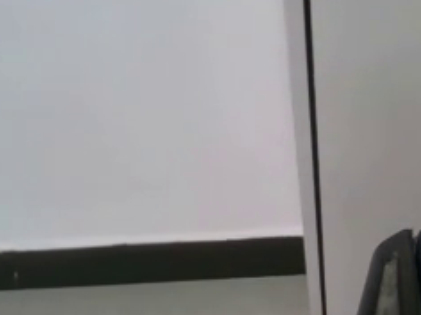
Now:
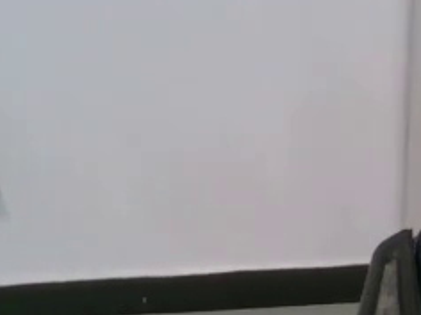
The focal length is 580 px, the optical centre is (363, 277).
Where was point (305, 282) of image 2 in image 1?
[194, 257]
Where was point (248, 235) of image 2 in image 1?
[117, 206]
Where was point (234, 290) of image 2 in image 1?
[110, 267]
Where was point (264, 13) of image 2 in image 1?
out of view
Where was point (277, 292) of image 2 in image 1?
[162, 269]
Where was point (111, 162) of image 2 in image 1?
out of view
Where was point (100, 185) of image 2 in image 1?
out of view
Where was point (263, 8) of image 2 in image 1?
out of view
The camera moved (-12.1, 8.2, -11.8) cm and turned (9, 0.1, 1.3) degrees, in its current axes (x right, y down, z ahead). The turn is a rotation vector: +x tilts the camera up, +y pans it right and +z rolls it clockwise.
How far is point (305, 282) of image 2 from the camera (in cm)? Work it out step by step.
Match in image 1: (194, 257)
Lens distortion: small
Without the rotation = (194, 257) rotated by (-9, -0.1, -1.3) degrees = (192, 352)
Parallax in x = 192 - 305 = -113 px
Pixels from centre = 192 - 363 = -171 px
Depth = (focal length × move right - pixels from centre × move ahead) / parallax = (580 × (-12.1) - (-171) × (-11.8)) / (-113) = (-7018 - 2017.8) / (-113) = -9035.8 / (-113) = 80.0 cm
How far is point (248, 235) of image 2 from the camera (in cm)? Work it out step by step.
Match in image 1: (117, 206)
Lens distortion: small
Without the rotation = (117, 206) rotated by (-9, -0.1, -1.3) degrees = (117, 303)
Parallax in x = 117 - 248 = -131 px
Pixels from centre = 117 - 363 = -246 px
Depth = (focal length × move right - pixels from centre × move ahead) / parallax = (580 × (-12.1) - (-246) × (-11.8)) / (-131) = (-7018 - 2902.8) / (-131) = -9920.8 / (-131) = 75.7 cm
